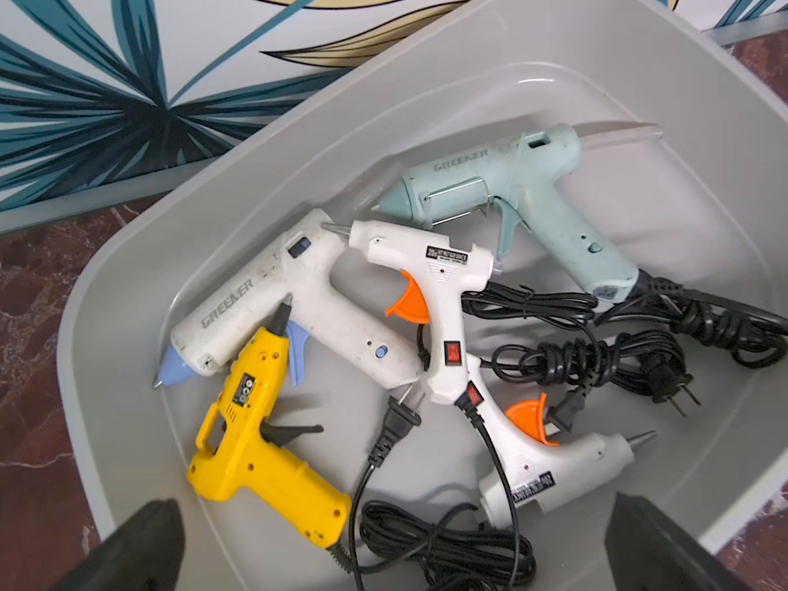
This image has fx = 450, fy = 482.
### Should the hand be moved left or right to match up with the big mint-green gun seen at (518,188)?
right

### Required end-effector translation to the storage box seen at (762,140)?
25.0 cm to the right, 1.8 cm up, 24.4 cm forward

### What distance along the pointing axis separates the jaws from the big mint-green gun seen at (518,188)?
25.7 cm

### Is the yellow gun seen at (254,440) on the left or right of the gripper as seen in the photo?
left

